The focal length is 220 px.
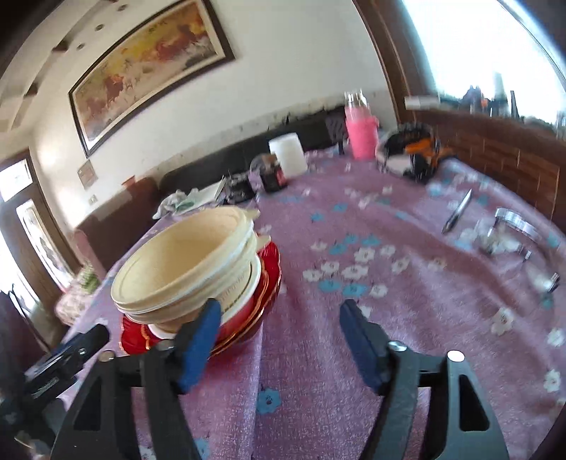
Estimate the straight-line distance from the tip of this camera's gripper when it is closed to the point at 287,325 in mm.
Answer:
78

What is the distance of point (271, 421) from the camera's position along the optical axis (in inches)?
4.69

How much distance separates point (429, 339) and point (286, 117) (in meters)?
1.822

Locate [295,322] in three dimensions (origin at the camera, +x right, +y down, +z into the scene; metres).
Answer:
(0.015, 0.074, 0.196)

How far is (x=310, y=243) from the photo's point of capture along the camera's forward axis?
295 millimetres

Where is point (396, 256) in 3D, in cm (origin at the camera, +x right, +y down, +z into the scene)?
(13.0, 1.3, 21.9)

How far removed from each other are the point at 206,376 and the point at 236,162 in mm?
1606

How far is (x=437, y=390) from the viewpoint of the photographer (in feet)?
0.162

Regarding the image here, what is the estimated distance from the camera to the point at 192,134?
1628mm

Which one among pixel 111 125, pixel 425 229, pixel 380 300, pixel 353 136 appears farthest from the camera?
pixel 111 125

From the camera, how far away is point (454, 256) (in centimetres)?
17.9

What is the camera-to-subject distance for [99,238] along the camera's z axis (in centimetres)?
109.5

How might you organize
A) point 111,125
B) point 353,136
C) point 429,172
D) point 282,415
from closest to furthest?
point 282,415
point 429,172
point 353,136
point 111,125

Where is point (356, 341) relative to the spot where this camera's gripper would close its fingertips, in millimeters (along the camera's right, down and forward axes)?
(32, 6, -46)

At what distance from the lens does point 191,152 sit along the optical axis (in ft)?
5.615

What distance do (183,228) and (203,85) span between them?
1834 mm

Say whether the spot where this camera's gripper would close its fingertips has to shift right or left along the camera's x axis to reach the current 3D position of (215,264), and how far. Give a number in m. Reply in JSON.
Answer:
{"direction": "left", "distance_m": 0.043}

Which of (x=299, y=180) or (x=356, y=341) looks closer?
(x=356, y=341)

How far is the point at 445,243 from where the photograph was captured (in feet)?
0.644

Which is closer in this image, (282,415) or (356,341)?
(356,341)

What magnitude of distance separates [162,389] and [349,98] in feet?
2.025

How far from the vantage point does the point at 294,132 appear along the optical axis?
1.444 metres

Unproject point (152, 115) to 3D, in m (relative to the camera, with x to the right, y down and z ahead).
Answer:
(-1.170, -1.188, 1.483)

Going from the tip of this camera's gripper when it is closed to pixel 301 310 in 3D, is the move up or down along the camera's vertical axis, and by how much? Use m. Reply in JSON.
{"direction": "down", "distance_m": 0.028}

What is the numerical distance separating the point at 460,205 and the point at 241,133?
175.7 centimetres

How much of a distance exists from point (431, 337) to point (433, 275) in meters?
0.071

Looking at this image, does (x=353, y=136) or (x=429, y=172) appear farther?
(x=353, y=136)
